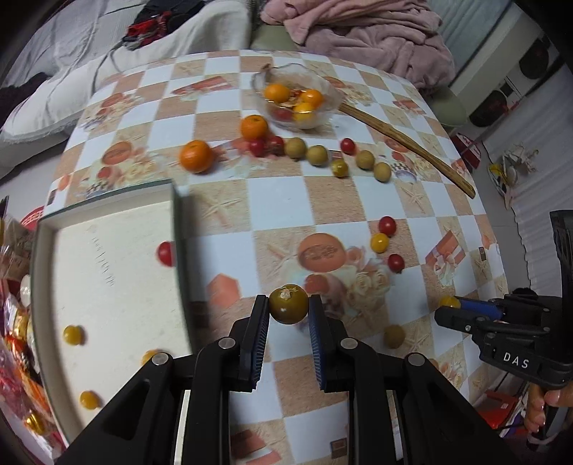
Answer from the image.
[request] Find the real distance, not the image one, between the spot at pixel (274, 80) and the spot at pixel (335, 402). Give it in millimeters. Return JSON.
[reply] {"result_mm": 429}
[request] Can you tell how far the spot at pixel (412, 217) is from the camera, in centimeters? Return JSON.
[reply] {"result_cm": 26.6}
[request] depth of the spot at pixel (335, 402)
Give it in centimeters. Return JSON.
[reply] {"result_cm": 17.7}
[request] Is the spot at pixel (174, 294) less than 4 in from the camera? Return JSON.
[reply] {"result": false}
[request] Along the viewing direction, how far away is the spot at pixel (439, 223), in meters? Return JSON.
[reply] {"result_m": 0.275}
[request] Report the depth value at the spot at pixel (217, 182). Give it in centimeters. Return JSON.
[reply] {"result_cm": 22.9}
